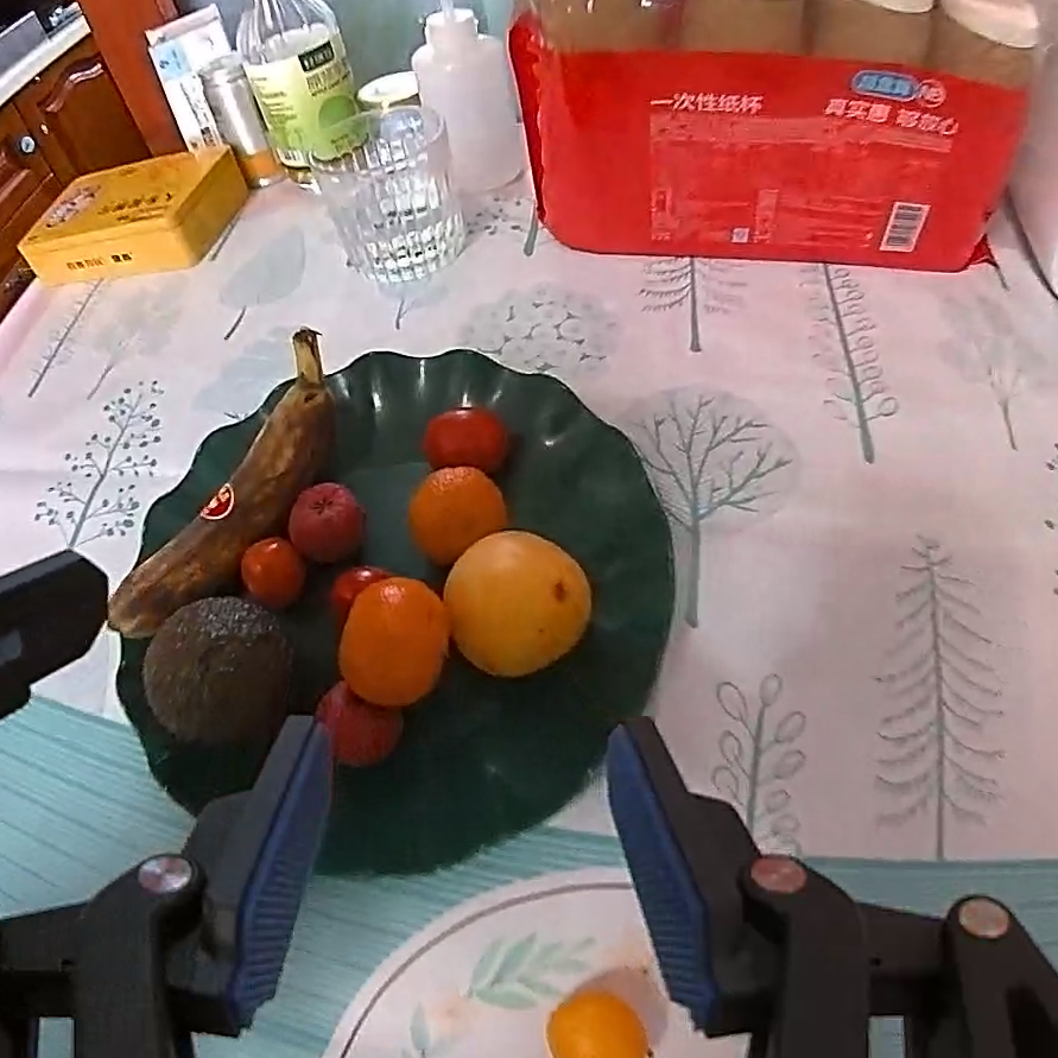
Prompt: More than 2.5cm wide: is that true of the yellow fruit at (517,604)?
Response: Yes

Prompt: I'd like to know the distance between the spotted banana at (241,513) and the avocado at (217,673). Report lengths in centimeters.
Response: 9cm

Prompt: The dark green scalloped plate is how far from the camera (centimeters)?
Response: 30cm

Prompt: In this image, which is closer: the avocado or the spotted banana?
Response: The avocado

Prompt: How far is the dark green scalloped plate at (621,489) away from the small orange fruit at (597,1036) (centimeters)?
Response: 21cm

Prompt: How far back from the lens is the small orange fruit at (597,1036) (centimeters)?
Response: 19cm

